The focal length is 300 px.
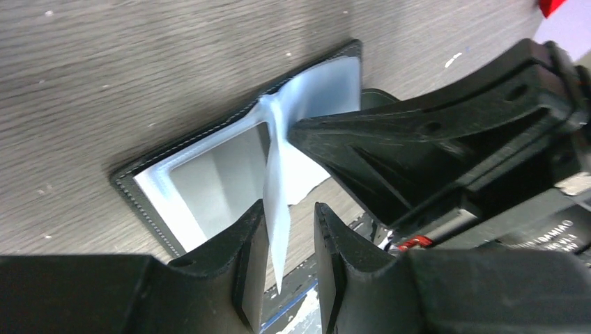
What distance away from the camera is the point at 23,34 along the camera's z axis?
0.087m

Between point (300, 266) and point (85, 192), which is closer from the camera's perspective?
point (85, 192)

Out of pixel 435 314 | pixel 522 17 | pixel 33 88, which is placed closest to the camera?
pixel 435 314

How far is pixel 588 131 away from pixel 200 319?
0.133 metres

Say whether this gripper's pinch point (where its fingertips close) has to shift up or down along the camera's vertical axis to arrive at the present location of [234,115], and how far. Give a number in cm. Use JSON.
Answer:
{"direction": "up", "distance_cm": 4.4}

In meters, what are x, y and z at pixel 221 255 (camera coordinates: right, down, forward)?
(-0.019, 0.023, 0.079)

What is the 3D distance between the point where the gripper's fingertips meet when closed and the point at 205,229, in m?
0.055

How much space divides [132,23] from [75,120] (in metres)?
0.040

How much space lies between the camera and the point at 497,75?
12.1 centimetres

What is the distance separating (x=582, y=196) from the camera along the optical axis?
0.311 ft

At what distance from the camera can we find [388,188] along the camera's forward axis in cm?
16.5

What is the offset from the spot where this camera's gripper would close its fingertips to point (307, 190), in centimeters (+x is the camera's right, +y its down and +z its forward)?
(1.2, -0.2, 7.7)

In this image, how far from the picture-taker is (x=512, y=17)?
0.358 m

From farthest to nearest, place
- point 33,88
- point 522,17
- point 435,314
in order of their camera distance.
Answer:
point 522,17 > point 33,88 > point 435,314

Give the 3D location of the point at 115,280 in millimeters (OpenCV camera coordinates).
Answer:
(-19, 12, 32)

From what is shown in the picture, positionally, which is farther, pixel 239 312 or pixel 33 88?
pixel 33 88

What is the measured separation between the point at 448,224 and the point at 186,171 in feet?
0.404

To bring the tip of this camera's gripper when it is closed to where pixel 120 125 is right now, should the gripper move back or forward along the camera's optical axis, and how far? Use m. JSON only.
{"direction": "back", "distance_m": 0.031}

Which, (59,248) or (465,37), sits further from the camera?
(465,37)

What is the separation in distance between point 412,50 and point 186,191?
0.203 m

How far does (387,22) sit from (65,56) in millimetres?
181

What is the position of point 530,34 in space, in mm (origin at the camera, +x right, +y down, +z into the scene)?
(350, -201, 445)

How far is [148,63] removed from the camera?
114mm

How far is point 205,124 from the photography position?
145mm

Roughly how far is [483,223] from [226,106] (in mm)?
127

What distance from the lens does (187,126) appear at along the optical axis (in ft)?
0.456

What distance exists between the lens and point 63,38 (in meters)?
0.094
